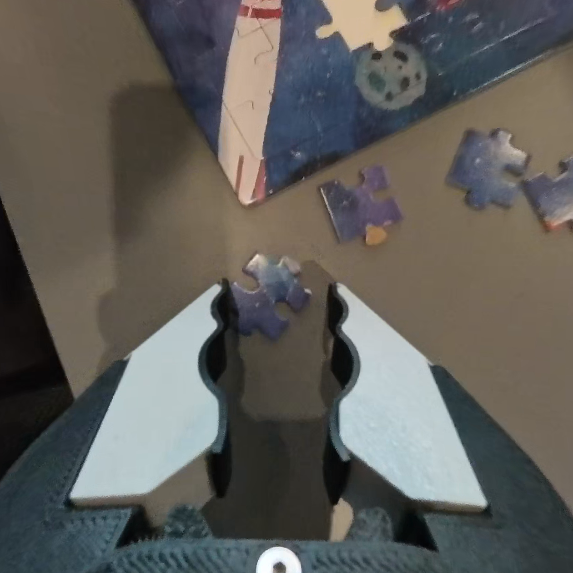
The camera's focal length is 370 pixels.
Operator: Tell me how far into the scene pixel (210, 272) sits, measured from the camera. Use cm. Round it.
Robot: 16 centimeters
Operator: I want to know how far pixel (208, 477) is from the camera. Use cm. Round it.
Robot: 7 centimeters
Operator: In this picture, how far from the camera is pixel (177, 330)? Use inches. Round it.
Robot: 4 inches
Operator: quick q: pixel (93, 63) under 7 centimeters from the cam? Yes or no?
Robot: No
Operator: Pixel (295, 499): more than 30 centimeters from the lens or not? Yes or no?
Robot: No
